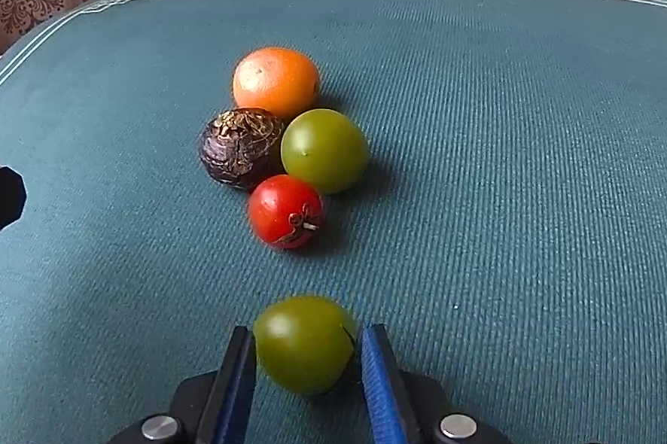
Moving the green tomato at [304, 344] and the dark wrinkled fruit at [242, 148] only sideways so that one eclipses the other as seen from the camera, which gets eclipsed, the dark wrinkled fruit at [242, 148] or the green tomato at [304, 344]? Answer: The dark wrinkled fruit
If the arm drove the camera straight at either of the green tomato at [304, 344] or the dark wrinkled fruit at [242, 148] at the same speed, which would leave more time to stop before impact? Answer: The dark wrinkled fruit
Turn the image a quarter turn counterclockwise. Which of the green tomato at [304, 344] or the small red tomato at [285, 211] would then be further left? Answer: The small red tomato
